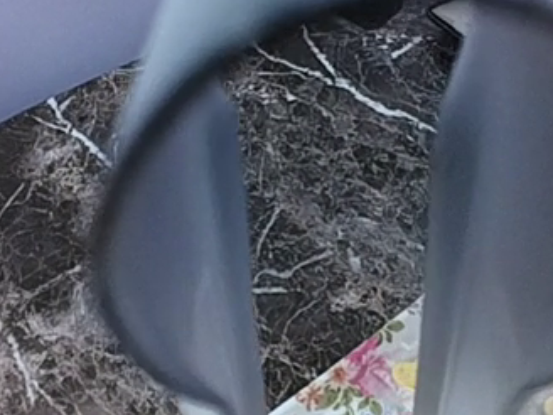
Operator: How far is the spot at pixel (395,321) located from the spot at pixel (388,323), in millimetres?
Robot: roughly 3mm
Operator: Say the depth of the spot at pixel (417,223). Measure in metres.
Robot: roughly 0.322m
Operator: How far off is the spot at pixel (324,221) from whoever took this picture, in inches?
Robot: roughly 13.1in
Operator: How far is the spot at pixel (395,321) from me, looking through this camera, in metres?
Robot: roughly 0.264m
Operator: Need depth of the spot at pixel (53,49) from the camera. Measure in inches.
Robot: roughly 18.3in
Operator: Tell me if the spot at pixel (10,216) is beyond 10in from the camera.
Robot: yes
